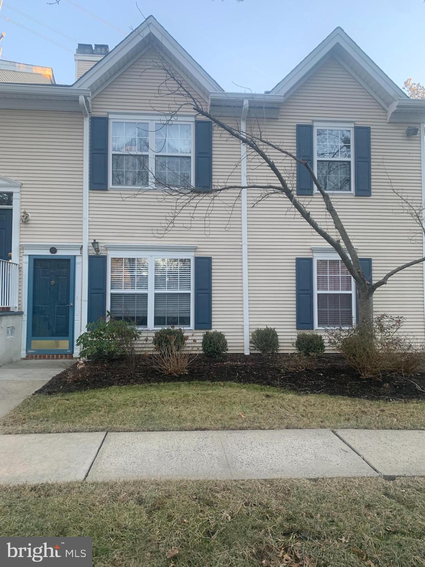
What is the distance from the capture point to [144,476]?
322 cm

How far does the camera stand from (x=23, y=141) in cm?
877

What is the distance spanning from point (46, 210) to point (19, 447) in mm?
6261

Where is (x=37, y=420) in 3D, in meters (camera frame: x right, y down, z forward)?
(-2.06, 1.60, 4.54)

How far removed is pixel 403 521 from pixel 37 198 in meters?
8.82

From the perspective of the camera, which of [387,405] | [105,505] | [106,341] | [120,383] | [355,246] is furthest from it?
[355,246]

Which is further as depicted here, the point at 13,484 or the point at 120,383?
the point at 120,383

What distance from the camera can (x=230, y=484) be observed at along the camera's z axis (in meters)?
3.09

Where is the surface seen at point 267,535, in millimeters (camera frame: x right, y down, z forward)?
(344, 1586, 2439)

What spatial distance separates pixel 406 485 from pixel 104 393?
412 cm

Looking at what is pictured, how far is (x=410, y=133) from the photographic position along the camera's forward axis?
9.51 metres

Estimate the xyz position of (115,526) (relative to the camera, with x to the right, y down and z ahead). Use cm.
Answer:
(-63, 157, 250)

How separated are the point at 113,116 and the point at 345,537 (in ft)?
29.7

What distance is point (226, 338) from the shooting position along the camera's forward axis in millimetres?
9016

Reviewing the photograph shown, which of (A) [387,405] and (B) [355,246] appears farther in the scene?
(B) [355,246]

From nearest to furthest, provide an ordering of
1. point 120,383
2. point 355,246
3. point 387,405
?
point 387,405 → point 120,383 → point 355,246

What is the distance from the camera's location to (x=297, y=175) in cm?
929

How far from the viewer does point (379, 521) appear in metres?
2.59

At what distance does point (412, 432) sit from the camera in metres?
4.36

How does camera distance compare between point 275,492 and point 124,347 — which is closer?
point 275,492

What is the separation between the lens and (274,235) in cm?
930

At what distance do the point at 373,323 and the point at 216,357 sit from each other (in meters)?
3.29

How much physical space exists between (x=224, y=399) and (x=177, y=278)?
4.13 metres
